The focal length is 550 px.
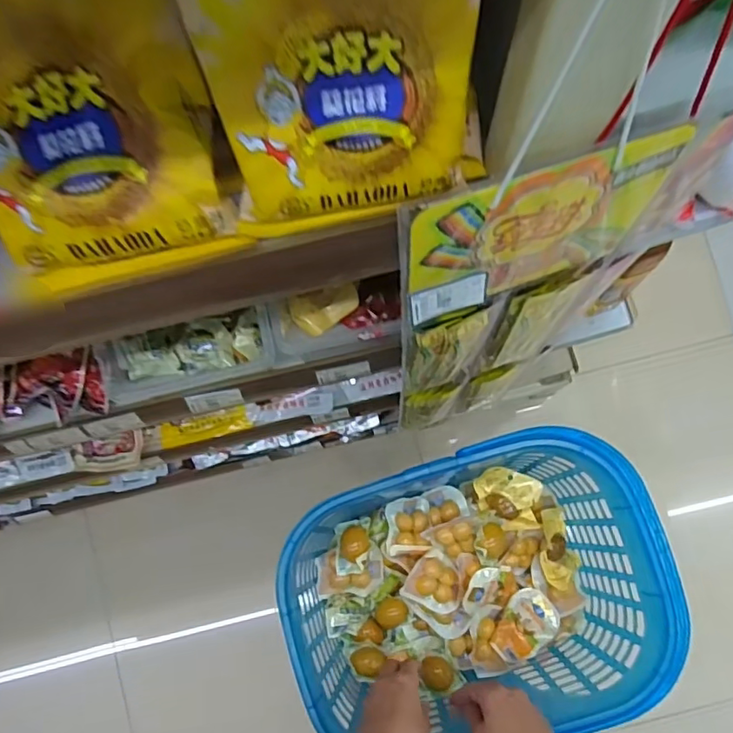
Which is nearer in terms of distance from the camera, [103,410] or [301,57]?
[301,57]

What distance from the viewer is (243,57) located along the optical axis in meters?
0.305

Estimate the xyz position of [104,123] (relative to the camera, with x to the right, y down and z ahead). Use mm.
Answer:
(-137, -123, 323)

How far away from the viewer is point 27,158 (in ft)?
1.064

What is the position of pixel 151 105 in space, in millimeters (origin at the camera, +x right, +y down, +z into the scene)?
(-114, -135, 331)

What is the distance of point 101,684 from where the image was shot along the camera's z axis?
63.62 inches

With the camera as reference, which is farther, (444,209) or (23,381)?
(23,381)

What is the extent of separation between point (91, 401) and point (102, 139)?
326 mm

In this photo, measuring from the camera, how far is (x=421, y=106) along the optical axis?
1.030 ft

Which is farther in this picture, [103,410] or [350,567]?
[350,567]

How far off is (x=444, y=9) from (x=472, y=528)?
0.529 metres

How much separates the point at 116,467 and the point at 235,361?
0.386m

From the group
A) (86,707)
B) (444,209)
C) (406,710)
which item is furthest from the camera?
(86,707)

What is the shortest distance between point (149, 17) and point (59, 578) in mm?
1878

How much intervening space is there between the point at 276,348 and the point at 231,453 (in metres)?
0.589

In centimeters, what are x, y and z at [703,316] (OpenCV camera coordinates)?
(86.6, -11.5, 144.0)

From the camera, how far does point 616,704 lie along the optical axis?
0.517 m

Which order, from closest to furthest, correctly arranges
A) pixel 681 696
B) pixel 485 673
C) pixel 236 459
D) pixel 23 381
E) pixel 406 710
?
1. pixel 406 710
2. pixel 23 381
3. pixel 485 673
4. pixel 236 459
5. pixel 681 696

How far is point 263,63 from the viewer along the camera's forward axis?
0.306 m

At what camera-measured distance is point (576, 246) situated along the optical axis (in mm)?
445

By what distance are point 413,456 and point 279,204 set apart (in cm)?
102.4

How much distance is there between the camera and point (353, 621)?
2.166ft

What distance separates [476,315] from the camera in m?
0.508
